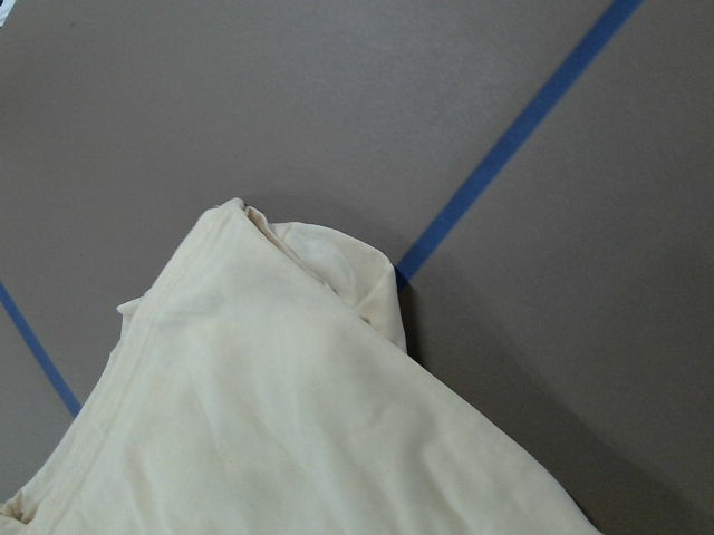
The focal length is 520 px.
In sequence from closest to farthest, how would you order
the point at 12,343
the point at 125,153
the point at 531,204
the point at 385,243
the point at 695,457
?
the point at 695,457 < the point at 531,204 < the point at 385,243 < the point at 125,153 < the point at 12,343

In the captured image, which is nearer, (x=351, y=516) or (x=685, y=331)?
(x=685, y=331)

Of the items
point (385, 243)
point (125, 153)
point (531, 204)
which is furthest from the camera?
point (125, 153)

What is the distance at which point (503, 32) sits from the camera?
24.3 centimetres

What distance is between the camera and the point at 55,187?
372 mm

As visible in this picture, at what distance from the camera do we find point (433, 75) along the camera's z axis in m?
0.26

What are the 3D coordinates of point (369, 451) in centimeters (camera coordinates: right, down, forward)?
(0.5, 8.3, 22.9)

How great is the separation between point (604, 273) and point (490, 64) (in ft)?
0.36

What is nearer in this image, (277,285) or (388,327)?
(388,327)

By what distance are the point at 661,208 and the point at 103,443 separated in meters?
0.33

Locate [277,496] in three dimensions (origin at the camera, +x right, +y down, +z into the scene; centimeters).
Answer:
(-4.0, 11.4, 25.5)

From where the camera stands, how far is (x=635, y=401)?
205 millimetres

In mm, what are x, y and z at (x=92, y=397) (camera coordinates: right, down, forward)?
(-172, 85, 333)

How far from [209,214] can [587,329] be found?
0.20 meters

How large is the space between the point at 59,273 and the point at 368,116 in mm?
248

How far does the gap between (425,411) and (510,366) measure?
43 millimetres

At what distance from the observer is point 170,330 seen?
30.7 cm

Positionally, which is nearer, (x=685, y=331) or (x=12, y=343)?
(x=685, y=331)

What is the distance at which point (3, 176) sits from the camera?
40.0 centimetres

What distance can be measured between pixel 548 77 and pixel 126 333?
0.28m

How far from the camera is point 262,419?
26.1 cm

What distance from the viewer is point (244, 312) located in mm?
273

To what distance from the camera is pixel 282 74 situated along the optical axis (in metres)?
0.30
